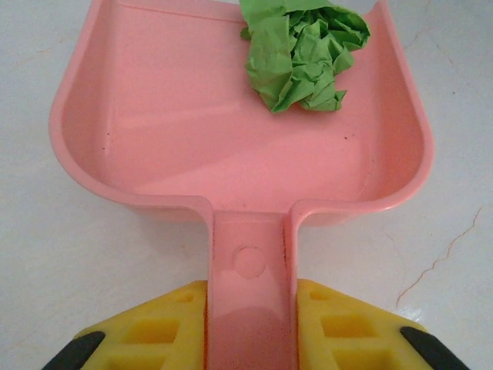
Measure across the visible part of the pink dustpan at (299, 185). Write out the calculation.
Physical span ≈ 10.9 cm
Opposite edges: (81, 185), (421, 185)
Apparent span = 421 - 81 = 340 px
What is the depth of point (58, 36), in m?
0.20
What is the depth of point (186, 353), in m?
0.06
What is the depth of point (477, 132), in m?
0.23
